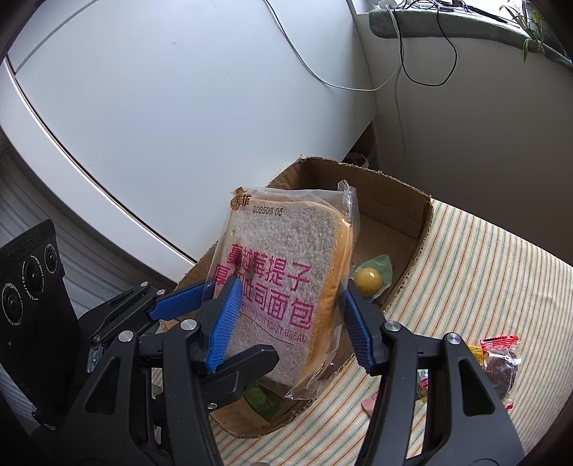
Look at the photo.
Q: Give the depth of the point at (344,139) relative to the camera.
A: 48.8 cm
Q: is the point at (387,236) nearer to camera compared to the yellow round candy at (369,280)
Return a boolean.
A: false
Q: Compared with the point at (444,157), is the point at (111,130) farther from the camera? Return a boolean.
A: false
